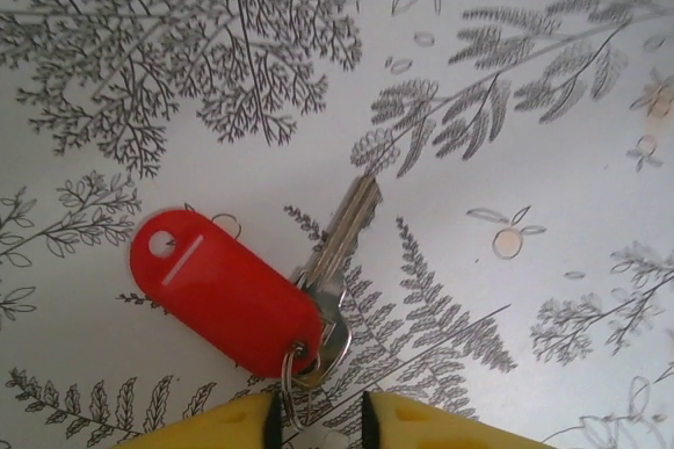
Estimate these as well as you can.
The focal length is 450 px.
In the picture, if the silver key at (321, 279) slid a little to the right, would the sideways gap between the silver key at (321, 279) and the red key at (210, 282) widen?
yes

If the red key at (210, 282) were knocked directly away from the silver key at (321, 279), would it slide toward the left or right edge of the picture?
left

